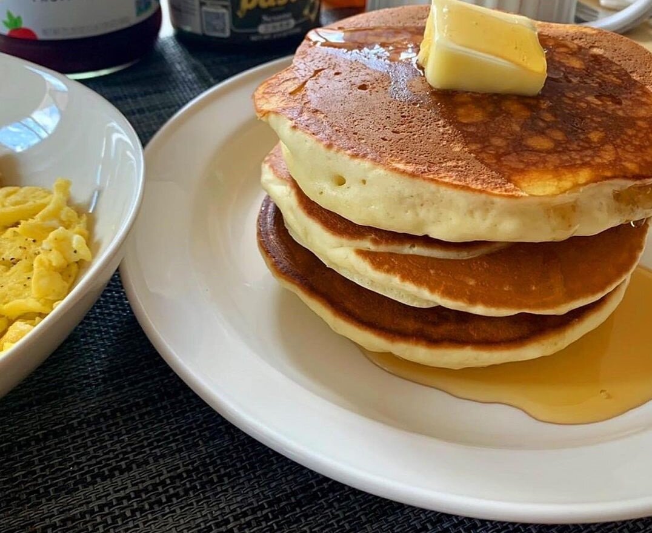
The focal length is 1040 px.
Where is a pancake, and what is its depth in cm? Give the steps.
Location: (419, 324)
Edges: (268, 266), (563, 347)
Size in the image = √((563 − 268)² + (347 − 266)²) = 306 px
Real size ≈ 8.8 cm
Distance = focal length × real size / size in the image = 1040 × 8.8 / 306 = 29.9 cm
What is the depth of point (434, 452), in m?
0.27
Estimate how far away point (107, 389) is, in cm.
29.7
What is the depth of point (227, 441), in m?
0.28
